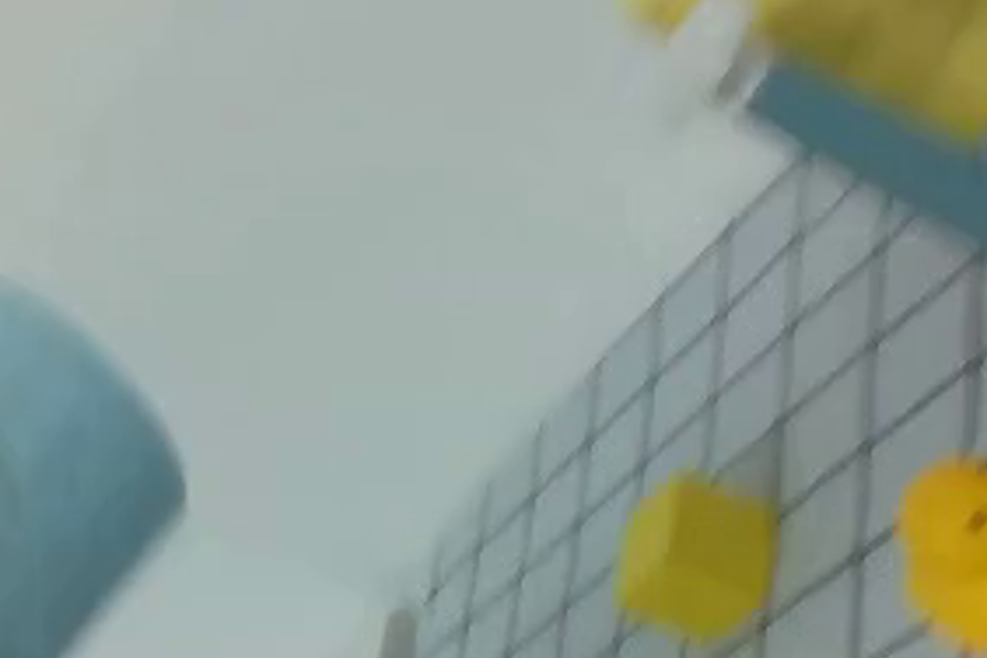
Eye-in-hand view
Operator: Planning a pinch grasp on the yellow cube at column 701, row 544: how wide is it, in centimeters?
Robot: Probably around 4.1 cm.
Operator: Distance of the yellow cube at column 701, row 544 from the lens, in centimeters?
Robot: Estimated at 57.7 cm.
